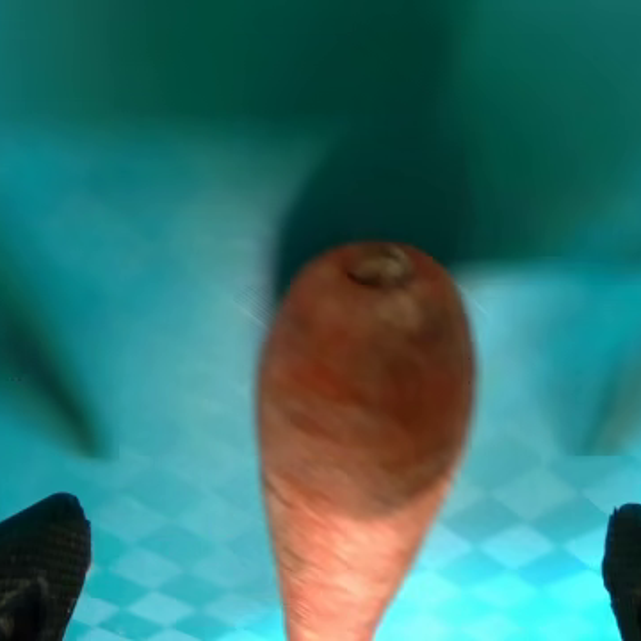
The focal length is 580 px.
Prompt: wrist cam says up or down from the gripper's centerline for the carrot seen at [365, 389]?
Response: up

